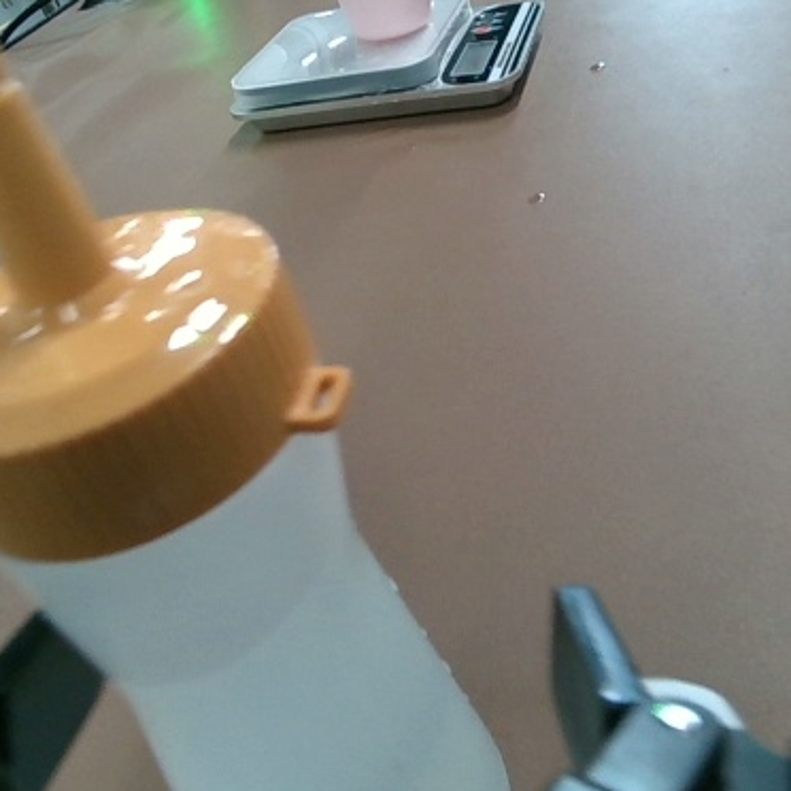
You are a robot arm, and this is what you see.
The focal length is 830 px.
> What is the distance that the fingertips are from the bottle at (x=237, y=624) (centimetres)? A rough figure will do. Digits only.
5
